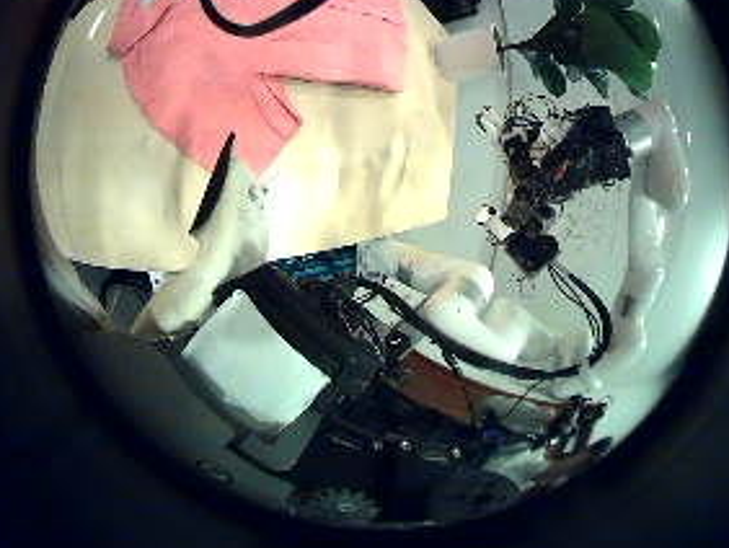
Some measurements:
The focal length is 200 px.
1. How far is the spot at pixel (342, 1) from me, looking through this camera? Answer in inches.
Around 4.4 inches
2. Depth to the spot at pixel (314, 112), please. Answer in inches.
Around 9.7 inches
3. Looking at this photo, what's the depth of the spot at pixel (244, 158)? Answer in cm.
Around 22.7 centimetres
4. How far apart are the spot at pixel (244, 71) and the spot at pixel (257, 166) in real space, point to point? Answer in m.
Around 0.143 metres
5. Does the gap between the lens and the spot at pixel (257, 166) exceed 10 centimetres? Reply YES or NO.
YES
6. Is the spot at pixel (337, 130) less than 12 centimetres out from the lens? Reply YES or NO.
NO
